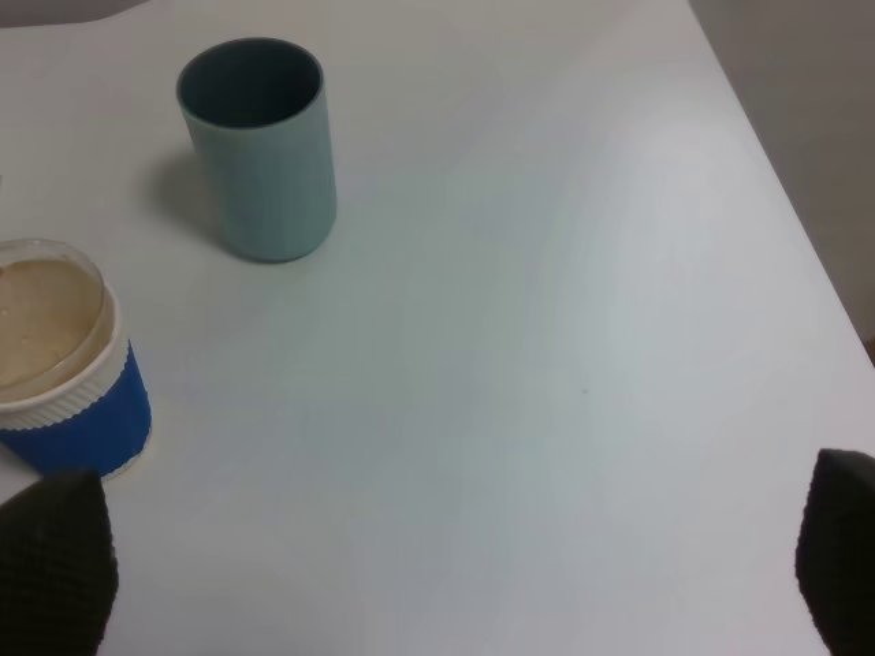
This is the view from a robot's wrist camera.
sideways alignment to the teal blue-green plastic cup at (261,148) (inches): left: 3
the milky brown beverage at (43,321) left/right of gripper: left
